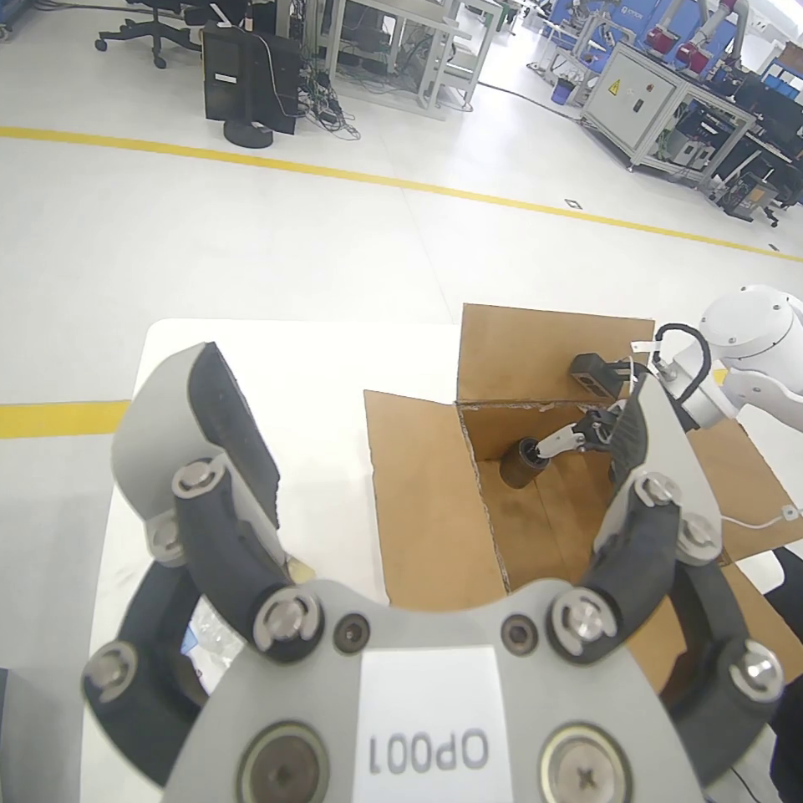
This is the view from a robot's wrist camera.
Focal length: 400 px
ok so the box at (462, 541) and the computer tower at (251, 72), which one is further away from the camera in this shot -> computer tower
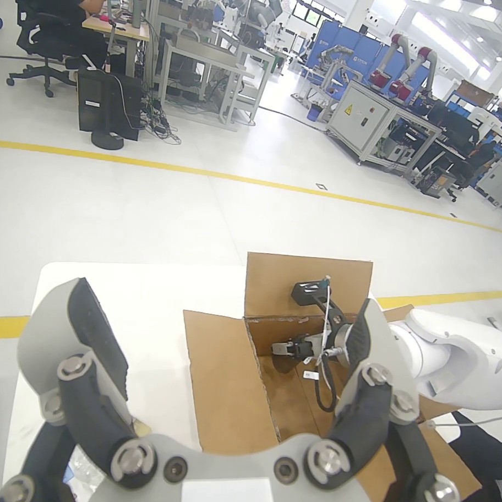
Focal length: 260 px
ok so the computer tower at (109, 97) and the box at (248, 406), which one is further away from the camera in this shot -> computer tower
